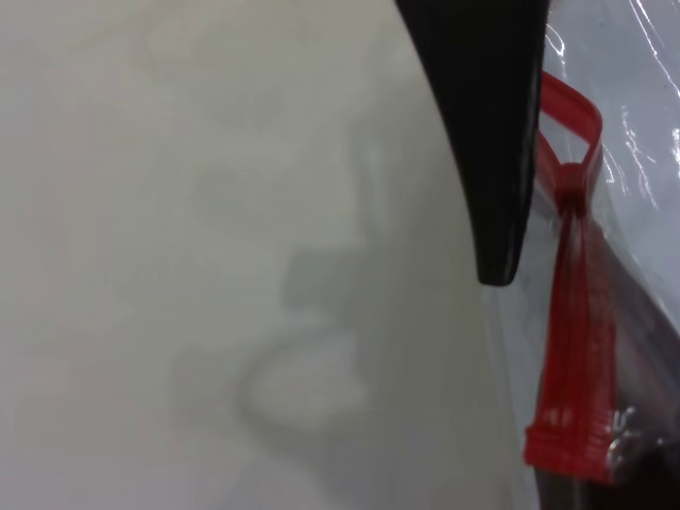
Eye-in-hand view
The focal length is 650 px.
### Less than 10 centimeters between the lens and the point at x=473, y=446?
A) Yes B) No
B

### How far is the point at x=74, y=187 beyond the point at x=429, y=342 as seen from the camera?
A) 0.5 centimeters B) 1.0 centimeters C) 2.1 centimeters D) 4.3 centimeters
D

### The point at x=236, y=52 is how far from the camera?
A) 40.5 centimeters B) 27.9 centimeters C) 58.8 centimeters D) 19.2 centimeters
B

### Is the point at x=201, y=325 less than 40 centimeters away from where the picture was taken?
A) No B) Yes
B

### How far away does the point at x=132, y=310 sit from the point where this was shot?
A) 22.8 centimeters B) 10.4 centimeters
A

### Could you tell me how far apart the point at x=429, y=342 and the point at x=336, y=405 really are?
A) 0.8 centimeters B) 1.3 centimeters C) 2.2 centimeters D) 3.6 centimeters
D

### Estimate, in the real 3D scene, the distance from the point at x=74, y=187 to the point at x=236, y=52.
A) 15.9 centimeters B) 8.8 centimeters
B

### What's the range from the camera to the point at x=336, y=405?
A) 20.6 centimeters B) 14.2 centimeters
A

